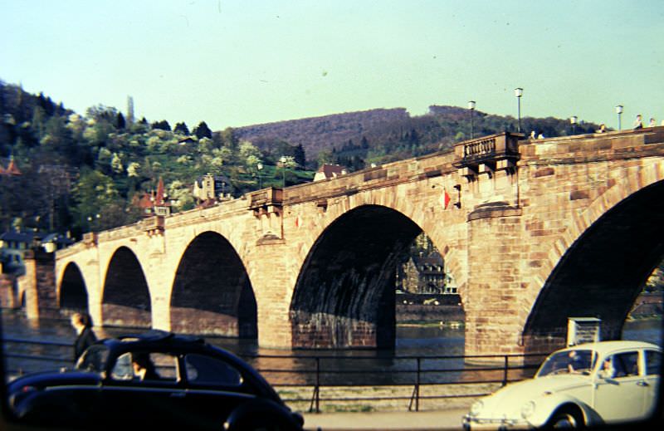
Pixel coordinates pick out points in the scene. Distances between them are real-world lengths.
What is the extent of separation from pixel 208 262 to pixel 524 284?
29194 millimetres

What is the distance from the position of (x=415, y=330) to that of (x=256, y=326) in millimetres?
16501

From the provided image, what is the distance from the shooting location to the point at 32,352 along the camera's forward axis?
22484 millimetres

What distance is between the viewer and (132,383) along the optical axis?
7680 millimetres

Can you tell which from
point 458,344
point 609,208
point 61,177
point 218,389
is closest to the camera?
point 218,389

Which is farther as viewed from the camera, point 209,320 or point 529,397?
point 209,320

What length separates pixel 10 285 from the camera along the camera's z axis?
58.1 m

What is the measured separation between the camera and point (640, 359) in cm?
970

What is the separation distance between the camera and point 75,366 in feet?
29.4

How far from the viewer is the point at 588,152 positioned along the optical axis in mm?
18750

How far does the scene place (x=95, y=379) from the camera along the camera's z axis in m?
7.47

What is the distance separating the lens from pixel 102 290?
62.4 metres

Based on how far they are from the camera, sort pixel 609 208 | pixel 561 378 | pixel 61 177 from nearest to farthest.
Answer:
pixel 561 378 → pixel 609 208 → pixel 61 177

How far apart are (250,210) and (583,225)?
20.4 meters

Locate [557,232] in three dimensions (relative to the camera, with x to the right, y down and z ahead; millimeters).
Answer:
(6436, 474, 19562)

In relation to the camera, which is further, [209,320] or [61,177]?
[209,320]

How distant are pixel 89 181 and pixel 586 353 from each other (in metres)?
71.2

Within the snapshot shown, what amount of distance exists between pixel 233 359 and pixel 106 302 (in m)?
58.4

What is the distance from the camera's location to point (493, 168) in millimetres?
21047

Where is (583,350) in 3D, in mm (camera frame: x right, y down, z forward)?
(3731, 2011, 10180)

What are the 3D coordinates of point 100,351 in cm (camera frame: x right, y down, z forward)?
(-274, 162, 813)

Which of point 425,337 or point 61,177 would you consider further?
point 425,337

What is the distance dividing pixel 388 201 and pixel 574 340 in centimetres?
1310
